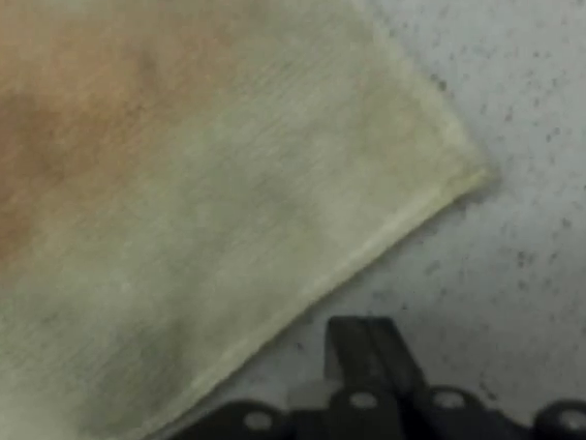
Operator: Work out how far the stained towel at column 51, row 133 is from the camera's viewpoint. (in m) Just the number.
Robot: 0.164
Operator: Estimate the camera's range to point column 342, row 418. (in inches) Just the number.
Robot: 4.8
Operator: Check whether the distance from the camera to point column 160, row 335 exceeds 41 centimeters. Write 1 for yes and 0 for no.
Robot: 0
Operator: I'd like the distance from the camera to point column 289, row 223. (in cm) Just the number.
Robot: 18.1
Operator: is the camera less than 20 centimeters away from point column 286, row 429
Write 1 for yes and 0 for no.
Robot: 1
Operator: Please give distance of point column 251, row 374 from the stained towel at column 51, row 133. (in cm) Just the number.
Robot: 7.5
